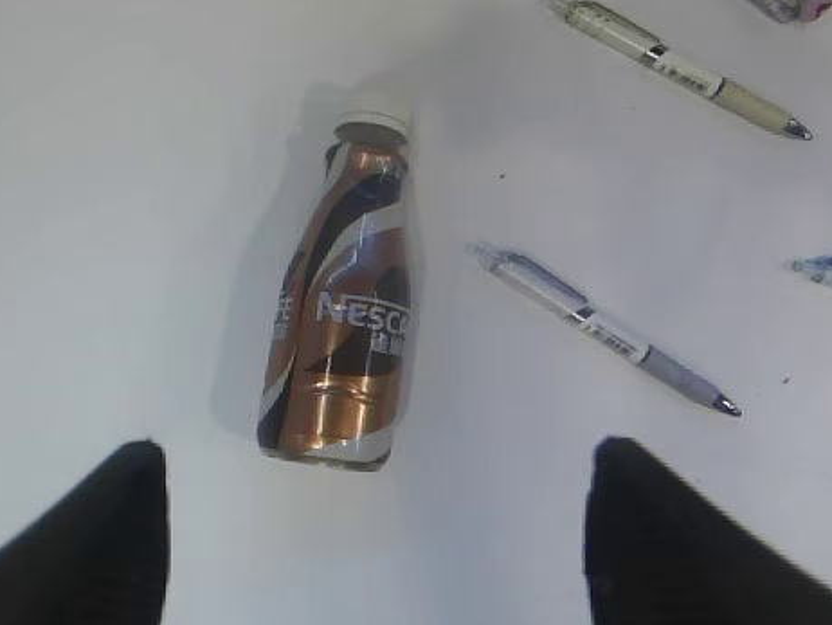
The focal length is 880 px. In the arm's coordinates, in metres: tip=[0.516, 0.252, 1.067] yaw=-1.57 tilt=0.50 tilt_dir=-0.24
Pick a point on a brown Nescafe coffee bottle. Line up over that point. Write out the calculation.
Brown Nescafe coffee bottle: at (335, 370)
Spot straight below the gripper: (295, 417)
Gap right in the picture ≈ 0.016 m
Gap up in the picture ≈ 0.018 m
Picture right, in the arm's axes = (cos(yaw), sin(yaw)) = (cos(-1.57), sin(-1.57)) = (0.001, -1.000)
Picture up, in the arm's axes = (-sin(yaw), cos(yaw)) = (1.000, 0.001)
Move = gap right · picture right + gap up · picture up = 0.016 · (0.001, -1.000) + 0.018 · (1.000, 0.001) = (0.018, -0.016) m
New position = tip + move = (0.516, 0.252) + (0.018, -0.016) = (0.534, 0.236) m
Length of the move = √(0.018² + (-0.016)²) = 0.024 m
Lined up already (within 0.02 m)? 0.024 ≥ 0.02, so no
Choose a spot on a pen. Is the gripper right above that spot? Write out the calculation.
Pen: at (591, 18)
Spot straight below the gripper: (295, 417)
Gap right in the picture ≈ 0.145 m
Gap up in the picture ≈ 0.192 m
Picture right, in the arm's axes = (cos(yaw), sin(yaw)) = (cos(-1.57), sin(-1.57)) = (0.001, -1.000)
Picture up, in the arm's axes = (-sin(yaw), cos(yaw)) = (1.000, 0.001)
Move = gap right · picture right + gap up · picture up = 0.145 · (0.001, -1.000) + 0.192 · (1.000, 0.001) = (0.192, -0.145) m
New position = tip + move = (0.516, 0.252) + (0.192, -0.145) = (0.708, 0.107) m
Length of the move = √(0.192² + (-0.145)²) = 0.241 m
Lined up (within 0.02 m)? 0.241 ≥ 0.02, so no
